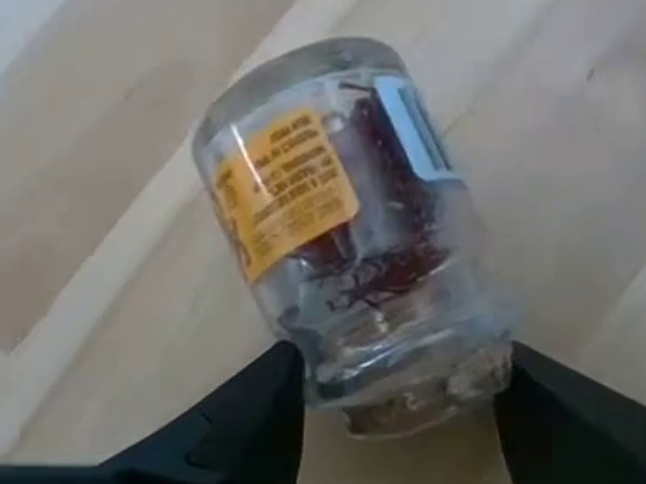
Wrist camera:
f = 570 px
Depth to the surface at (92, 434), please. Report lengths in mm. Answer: 123 mm
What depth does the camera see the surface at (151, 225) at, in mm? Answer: 129 mm
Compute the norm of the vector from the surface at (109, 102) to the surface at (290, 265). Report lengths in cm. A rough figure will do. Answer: 7 cm
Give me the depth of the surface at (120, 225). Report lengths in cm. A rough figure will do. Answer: 13 cm
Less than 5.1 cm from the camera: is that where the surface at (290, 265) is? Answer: No
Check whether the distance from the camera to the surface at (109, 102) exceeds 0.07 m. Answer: Yes
